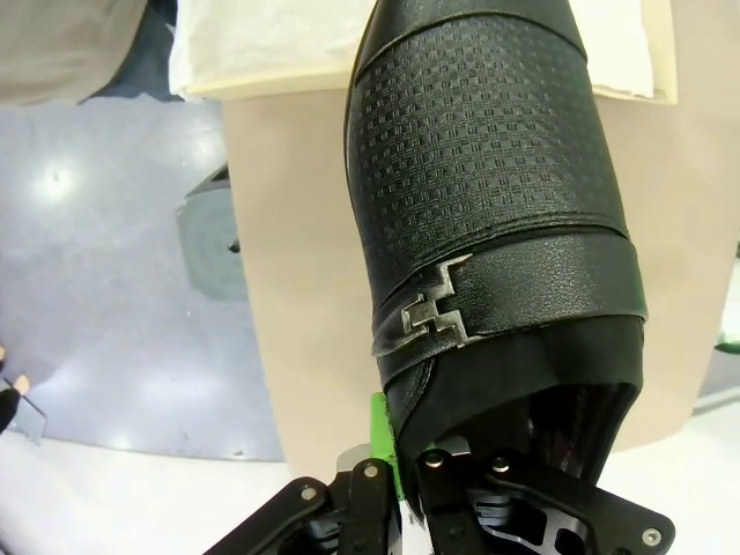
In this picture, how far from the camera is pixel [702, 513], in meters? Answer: Approximately 1.063 meters
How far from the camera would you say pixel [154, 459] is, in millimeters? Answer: Approximately 1723 millimeters
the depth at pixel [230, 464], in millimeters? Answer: Approximately 1704 millimeters
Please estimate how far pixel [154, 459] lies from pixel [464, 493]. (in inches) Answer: Approximately 83.3 inches
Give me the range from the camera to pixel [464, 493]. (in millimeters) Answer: Approximately 88 millimeters
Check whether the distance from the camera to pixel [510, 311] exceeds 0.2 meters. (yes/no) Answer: No
